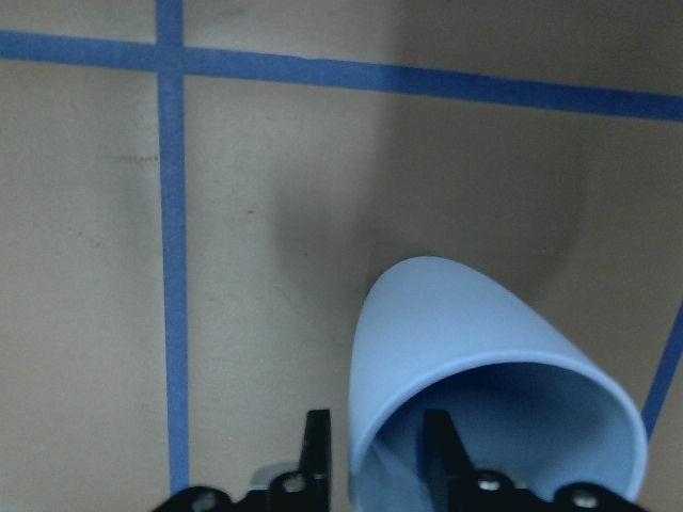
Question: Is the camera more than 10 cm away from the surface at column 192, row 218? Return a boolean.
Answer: true

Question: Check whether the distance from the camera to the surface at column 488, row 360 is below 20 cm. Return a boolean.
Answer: true

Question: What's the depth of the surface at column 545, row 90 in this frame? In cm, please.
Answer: approx. 19.5 cm

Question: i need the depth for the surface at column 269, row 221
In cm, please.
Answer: approx. 21.0 cm

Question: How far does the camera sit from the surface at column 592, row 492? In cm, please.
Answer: approx. 10.4 cm

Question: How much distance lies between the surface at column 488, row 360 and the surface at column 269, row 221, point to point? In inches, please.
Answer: approx. 4.8 in

